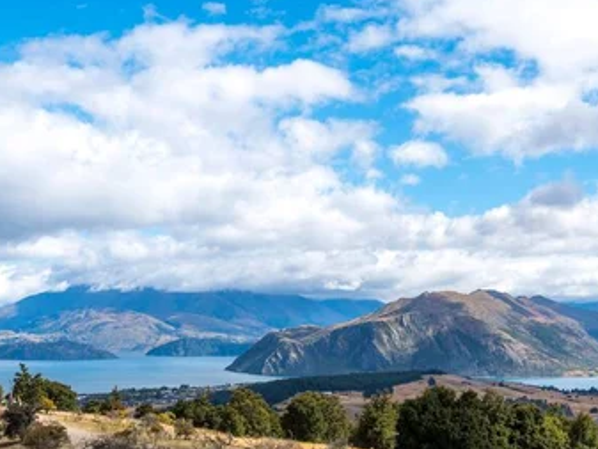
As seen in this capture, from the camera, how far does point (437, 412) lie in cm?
7444

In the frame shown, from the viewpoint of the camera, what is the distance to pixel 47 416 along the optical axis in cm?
8065

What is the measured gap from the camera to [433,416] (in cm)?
7415

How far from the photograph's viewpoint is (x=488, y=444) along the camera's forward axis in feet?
240

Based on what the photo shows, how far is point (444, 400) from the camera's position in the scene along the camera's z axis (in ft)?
253

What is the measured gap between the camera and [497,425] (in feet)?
248

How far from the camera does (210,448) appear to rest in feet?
216

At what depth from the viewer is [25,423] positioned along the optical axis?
60.9 metres

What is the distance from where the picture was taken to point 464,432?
238 feet
